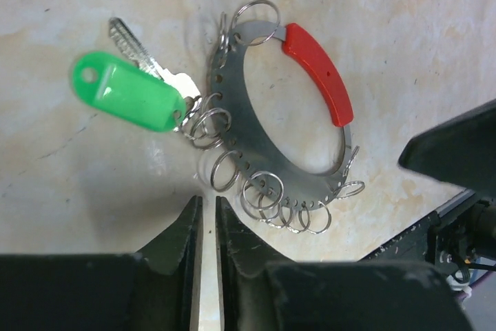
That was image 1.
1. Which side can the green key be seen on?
left
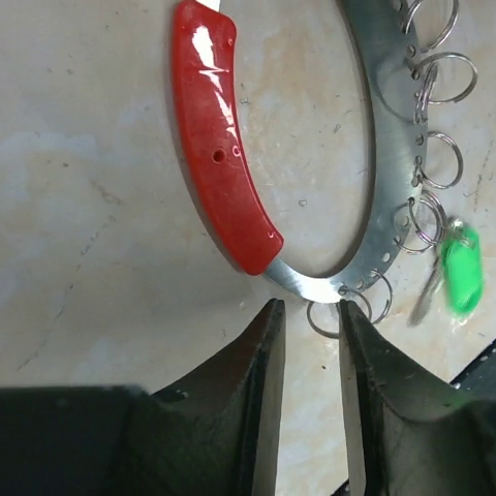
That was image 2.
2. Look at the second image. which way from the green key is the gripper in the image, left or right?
left
